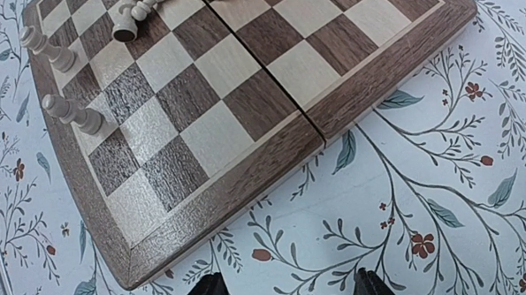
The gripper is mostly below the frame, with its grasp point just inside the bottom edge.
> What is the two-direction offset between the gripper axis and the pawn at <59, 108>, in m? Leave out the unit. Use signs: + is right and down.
-0.121, -0.044
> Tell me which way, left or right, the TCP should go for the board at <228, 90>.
left
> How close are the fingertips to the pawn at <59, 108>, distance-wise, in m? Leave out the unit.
0.143
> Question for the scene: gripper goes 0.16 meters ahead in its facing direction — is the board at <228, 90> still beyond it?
no
